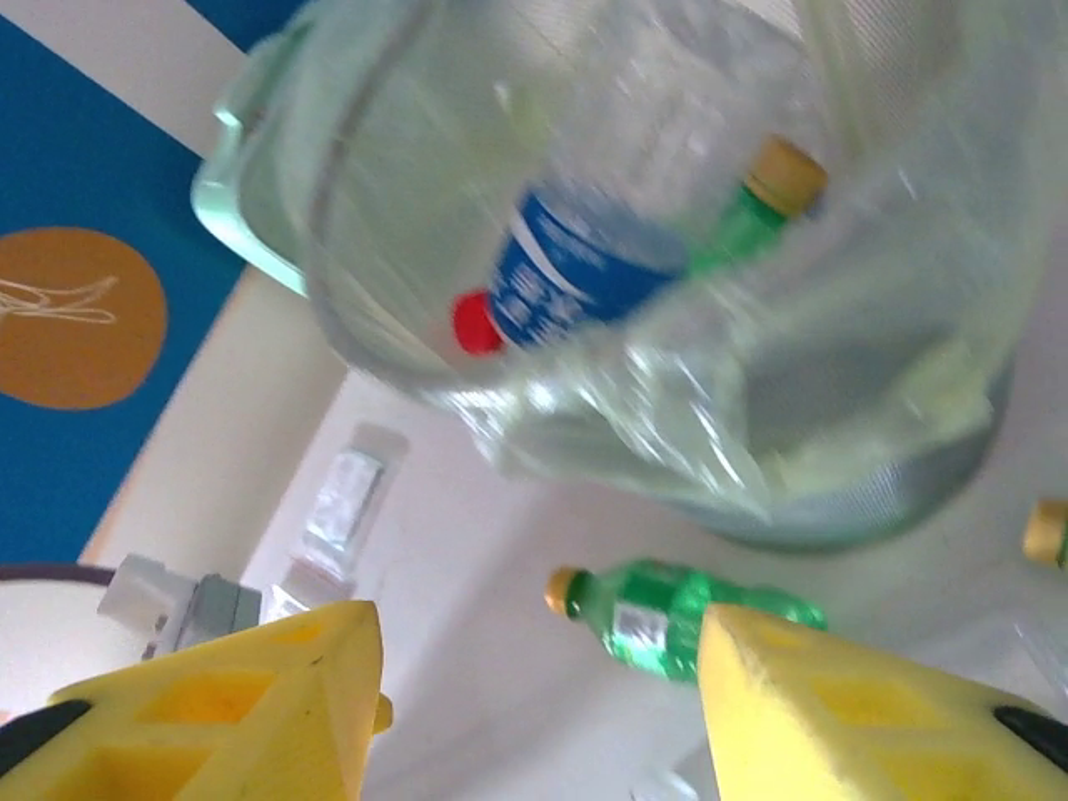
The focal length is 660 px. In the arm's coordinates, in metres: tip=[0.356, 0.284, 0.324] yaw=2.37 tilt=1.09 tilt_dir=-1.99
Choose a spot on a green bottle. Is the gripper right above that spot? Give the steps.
Green bottle: pixel (646, 604)
Spot straight below the gripper: (883, 732)
Gap right in the picture: about -0.094 m
Gap up in the picture: about 0.062 m
Picture right, in the arm's axes = (cos(yaw), sin(yaw)) = (cos(2.37), sin(2.37)) = (-0.717, 0.697)
Picture up, in the arm's axes = (-sin(yaw), cos(yaw)) = (-0.697, -0.717)
Move = gap right * picture right + gap up * picture up = -0.094 * (-0.717, 0.697) + 0.062 * (-0.697, -0.717) = (0.024, -0.110) m
Target = tip + move = (0.356, 0.284) + (0.024, -0.110) = (0.380, 0.174) m
Distance to move = sqrt(0.024^2 + (-0.110)^2) = 0.113 m
Lined up (within 0.02 m)? 0.113 >= 0.02, so no
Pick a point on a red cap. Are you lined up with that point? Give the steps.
Red cap: pixel (473, 326)
Spot straight below the gripper: (883, 732)
Gap right in the picture: about -0.102 m
Gap up in the picture: about 0.157 m
Picture right, in the arm's axes = (cos(yaw), sin(yaw)) = (cos(2.37), sin(2.37)) = (-0.717, 0.697)
Picture up, in the arm's axes = (-sin(yaw), cos(yaw)) = (-0.697, -0.717)
Move = gap right * picture right + gap up * picture up = -0.102 * (-0.717, 0.697) + 0.157 * (-0.697, -0.717) = (-0.036, -0.184) m
Target = tip + move = (0.356, 0.284) + (-0.036, -0.184) = (0.320, 0.100) m
Distance to move = sqrt((-0.036)^2 + (-0.184)^2) = 0.187 m
Lined up (within 0.02 m)? 0.187 >= 0.02, so no
